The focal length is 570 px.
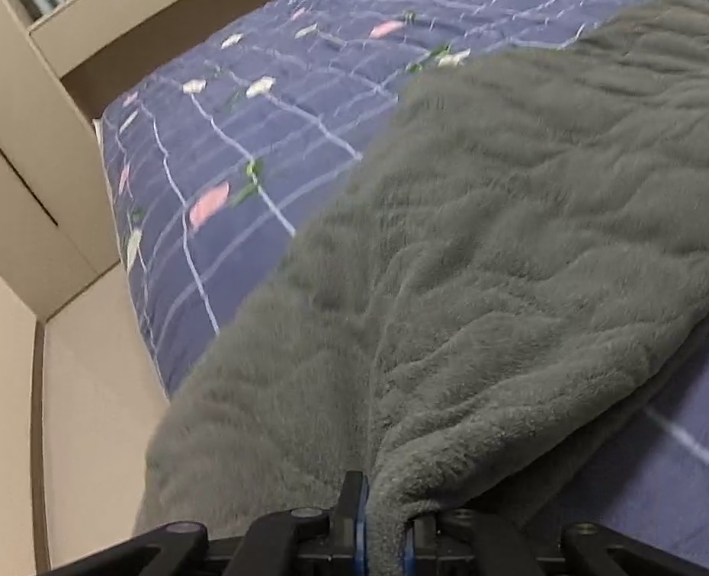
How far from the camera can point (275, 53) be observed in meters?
0.75

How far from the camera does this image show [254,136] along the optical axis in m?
0.51

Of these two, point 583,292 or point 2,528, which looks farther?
point 2,528

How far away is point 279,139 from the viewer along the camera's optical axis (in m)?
0.47

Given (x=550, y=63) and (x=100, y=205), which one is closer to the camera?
(x=550, y=63)

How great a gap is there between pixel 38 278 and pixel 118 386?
25.77 inches

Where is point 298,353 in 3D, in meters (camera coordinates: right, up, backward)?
(-0.020, -0.023, -0.195)

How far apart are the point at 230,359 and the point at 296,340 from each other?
0.083ft

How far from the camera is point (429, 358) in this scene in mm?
164

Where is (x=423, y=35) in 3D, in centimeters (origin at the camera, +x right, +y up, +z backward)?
(6.9, 26.8, -55.0)

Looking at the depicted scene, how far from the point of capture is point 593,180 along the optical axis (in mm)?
209

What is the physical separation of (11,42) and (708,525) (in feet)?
5.97

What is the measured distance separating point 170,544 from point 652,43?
359mm

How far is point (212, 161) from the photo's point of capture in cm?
50.3

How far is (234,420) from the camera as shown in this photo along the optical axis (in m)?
0.18

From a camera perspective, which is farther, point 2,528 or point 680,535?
point 2,528

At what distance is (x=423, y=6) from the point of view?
65.0cm

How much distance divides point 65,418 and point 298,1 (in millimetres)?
1124

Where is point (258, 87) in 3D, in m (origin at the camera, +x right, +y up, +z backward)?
(-0.116, 0.242, -0.642)

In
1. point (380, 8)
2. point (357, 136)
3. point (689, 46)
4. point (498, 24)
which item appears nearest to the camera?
point (689, 46)

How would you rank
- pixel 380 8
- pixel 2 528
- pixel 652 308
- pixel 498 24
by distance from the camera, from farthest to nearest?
pixel 2 528 → pixel 380 8 → pixel 498 24 → pixel 652 308

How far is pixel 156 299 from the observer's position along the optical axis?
0.39m

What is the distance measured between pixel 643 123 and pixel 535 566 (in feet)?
0.72
